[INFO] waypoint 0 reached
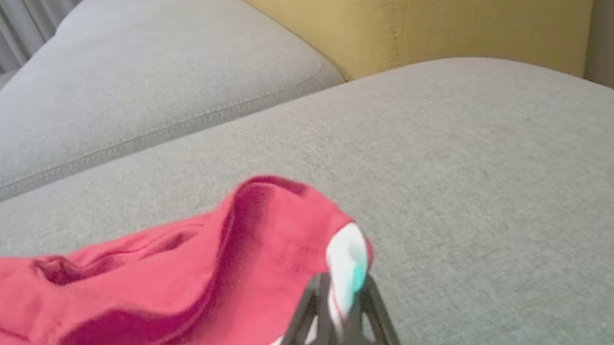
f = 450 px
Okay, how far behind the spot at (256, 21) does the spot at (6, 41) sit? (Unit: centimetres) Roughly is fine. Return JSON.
{"value_cm": 234}
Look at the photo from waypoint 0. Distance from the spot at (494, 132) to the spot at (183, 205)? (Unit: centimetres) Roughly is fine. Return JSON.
{"value_cm": 19}
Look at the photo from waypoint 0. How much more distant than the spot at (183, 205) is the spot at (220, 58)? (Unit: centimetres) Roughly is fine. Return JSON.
{"value_cm": 37}
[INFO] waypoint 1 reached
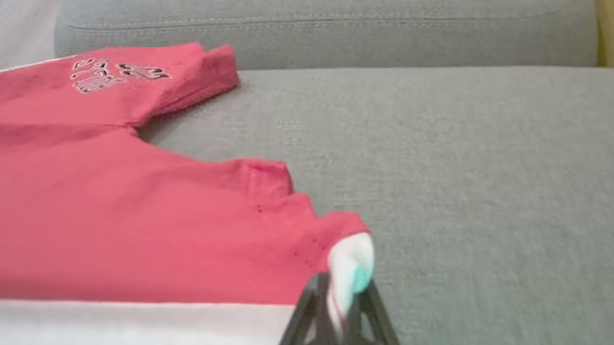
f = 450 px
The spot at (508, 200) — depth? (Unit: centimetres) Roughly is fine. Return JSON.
{"value_cm": 21}
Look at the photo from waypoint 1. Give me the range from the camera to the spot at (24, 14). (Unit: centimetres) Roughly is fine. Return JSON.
{"value_cm": 128}
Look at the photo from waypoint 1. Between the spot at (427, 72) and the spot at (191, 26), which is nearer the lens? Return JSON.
{"value": "spot at (427, 72)"}
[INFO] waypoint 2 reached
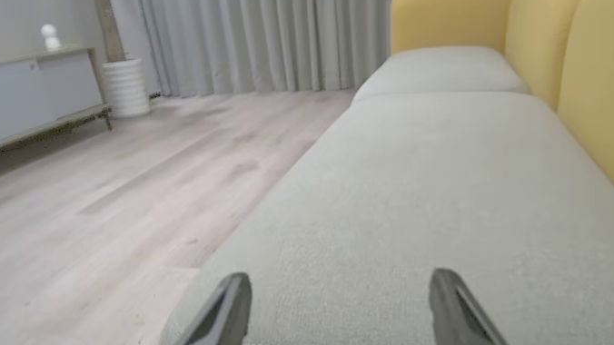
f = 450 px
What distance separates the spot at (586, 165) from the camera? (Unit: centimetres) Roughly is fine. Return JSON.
{"value_cm": 70}
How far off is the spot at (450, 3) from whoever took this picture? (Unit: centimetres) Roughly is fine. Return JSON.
{"value_cm": 232}
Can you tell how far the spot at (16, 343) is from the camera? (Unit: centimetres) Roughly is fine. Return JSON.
{"value_cm": 98}
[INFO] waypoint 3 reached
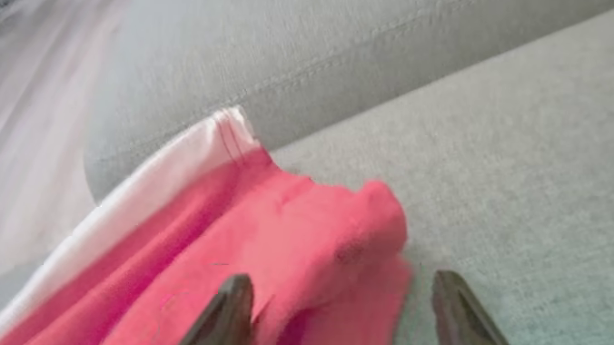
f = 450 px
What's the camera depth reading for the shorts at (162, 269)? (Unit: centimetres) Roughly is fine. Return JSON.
{"value_cm": 16}
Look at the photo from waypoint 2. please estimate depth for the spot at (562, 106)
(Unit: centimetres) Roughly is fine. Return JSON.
{"value_cm": 116}
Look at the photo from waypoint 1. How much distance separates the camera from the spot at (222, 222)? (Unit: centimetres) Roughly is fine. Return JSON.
{"value_cm": 19}
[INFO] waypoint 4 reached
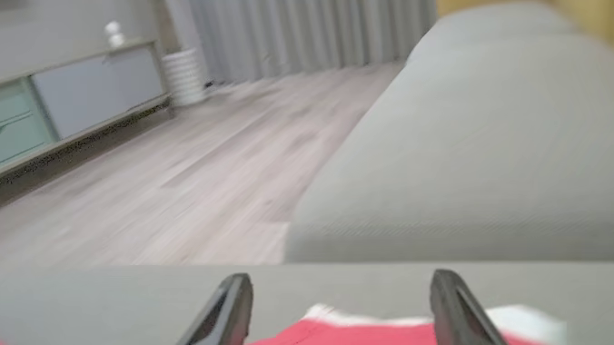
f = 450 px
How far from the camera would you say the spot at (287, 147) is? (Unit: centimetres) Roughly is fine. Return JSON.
{"value_cm": 200}
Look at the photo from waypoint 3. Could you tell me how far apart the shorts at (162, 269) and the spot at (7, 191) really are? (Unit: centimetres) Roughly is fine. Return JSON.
{"value_cm": 137}
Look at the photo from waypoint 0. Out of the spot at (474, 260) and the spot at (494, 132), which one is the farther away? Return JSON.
{"value": "spot at (494, 132)"}
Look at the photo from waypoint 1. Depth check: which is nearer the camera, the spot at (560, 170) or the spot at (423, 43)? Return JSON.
{"value": "spot at (560, 170)"}
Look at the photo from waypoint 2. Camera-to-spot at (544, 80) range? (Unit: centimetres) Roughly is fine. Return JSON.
{"value_cm": 128}
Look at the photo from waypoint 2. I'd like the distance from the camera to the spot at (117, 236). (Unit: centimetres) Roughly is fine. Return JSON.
{"value_cm": 144}
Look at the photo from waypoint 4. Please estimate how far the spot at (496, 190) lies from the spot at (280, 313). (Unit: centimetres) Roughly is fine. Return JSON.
{"value_cm": 30}
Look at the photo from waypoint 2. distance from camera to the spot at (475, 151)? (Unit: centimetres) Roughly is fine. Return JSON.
{"value_cm": 75}
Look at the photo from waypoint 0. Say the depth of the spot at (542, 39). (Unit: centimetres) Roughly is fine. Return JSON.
{"value_cm": 57}
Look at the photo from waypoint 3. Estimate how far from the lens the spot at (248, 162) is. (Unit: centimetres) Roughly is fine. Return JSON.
{"value_cm": 20}
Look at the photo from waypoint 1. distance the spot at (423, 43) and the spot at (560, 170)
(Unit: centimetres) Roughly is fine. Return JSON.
{"value_cm": 23}
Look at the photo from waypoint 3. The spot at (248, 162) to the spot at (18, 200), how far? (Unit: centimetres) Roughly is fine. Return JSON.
{"value_cm": 125}
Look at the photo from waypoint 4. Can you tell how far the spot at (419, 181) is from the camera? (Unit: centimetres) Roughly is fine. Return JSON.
{"value_cm": 54}
